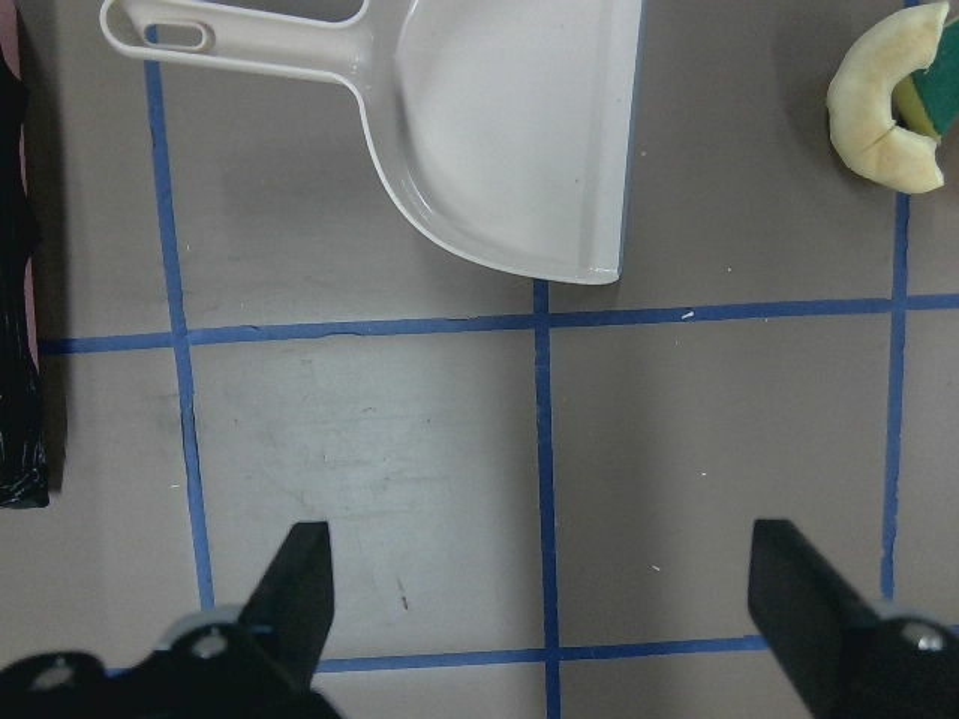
Operator: Align with the dustpan at (495, 101): left or right?
Robot: left
Operator: quick one: wrist camera frame, up or down for the fingers to point at the dustpan at (495, 101)
Robot: Move the hand up.
Operator: Estimate the distance from the camera to the dustpan at (495, 101).
Robot: The camera is 0.439 m from the dustpan at (495, 101).
